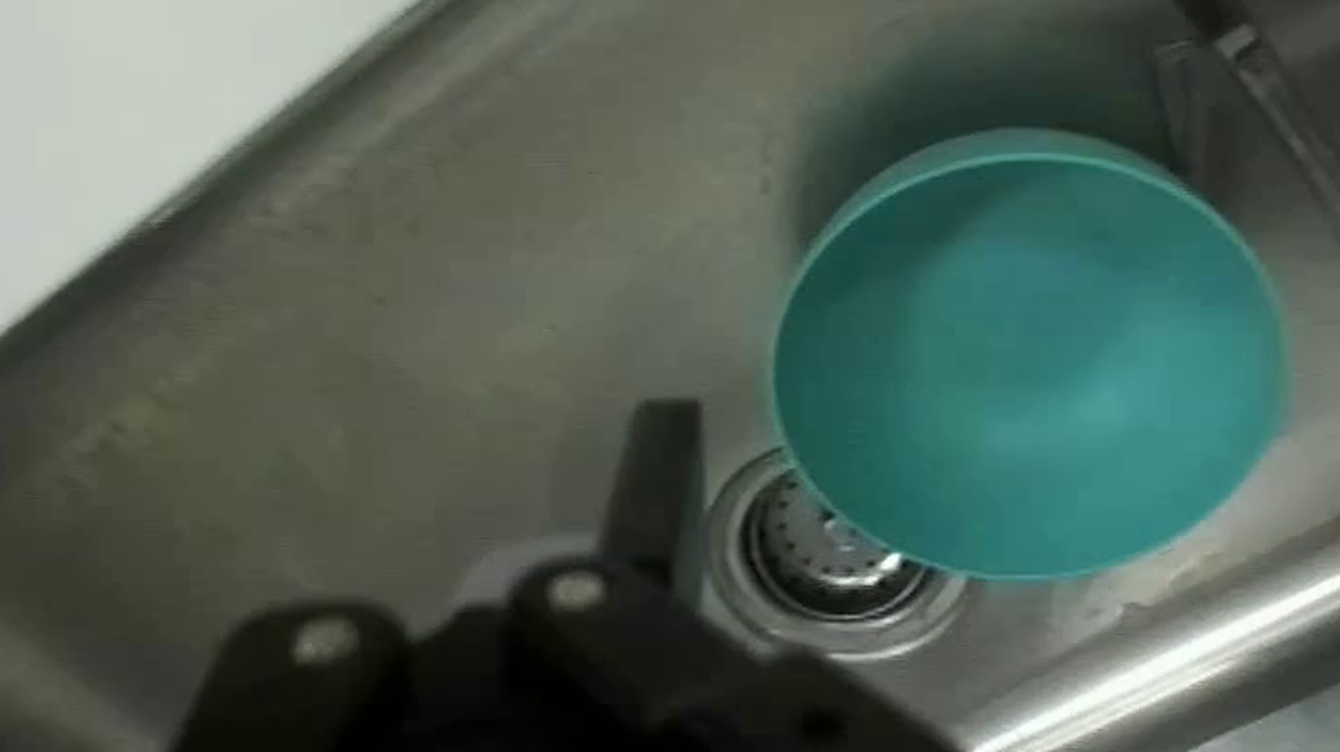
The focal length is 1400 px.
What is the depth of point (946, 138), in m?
0.494
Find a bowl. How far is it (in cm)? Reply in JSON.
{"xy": [1027, 364], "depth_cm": 54.8}
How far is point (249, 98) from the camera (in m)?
0.345
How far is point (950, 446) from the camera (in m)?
0.561
